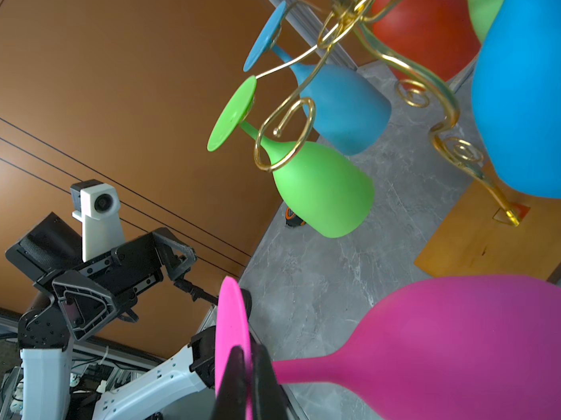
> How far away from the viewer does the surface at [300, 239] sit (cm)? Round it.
About 65 centimeters.
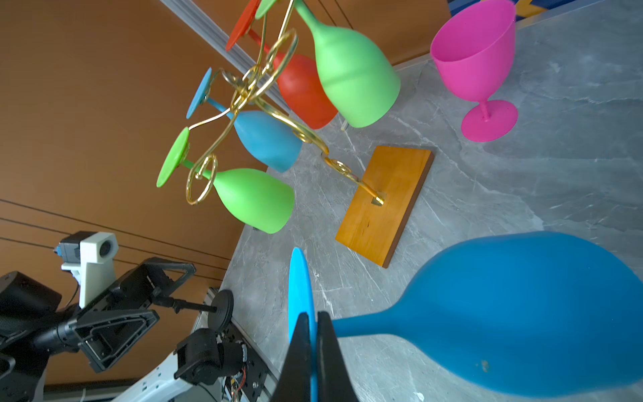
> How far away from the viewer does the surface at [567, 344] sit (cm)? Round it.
About 10 centimeters.
